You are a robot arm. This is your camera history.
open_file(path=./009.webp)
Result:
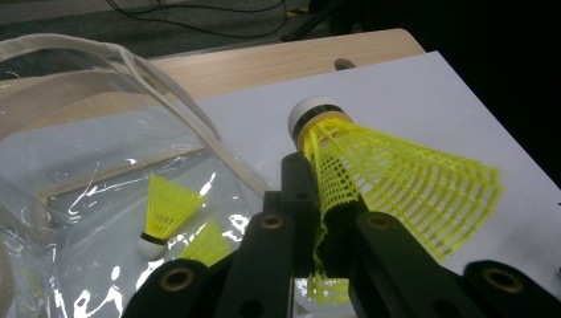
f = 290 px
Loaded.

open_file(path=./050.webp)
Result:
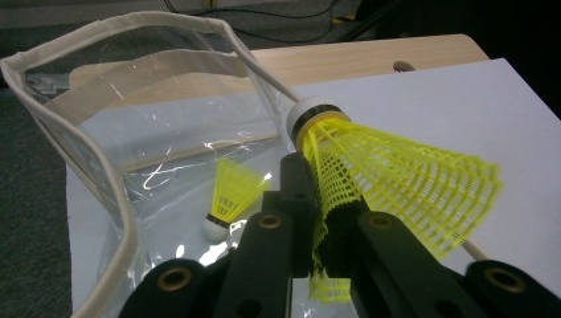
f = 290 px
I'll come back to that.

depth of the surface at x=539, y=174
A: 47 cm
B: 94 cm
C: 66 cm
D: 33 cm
A
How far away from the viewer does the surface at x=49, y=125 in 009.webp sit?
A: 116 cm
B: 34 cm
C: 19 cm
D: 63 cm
B
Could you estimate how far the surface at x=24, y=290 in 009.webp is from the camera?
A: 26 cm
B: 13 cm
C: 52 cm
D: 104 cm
A
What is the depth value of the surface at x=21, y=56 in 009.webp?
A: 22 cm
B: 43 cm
A
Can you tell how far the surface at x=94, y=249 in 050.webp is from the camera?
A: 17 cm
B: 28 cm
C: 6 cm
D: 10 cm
B
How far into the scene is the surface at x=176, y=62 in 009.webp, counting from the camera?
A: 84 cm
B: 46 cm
B
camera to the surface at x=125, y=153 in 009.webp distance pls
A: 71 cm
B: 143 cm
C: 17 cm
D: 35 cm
D
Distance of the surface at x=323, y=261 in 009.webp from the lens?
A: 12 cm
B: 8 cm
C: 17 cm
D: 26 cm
B
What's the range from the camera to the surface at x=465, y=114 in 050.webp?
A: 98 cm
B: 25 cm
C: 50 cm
C
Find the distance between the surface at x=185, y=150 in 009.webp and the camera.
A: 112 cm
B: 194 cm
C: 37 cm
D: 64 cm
C
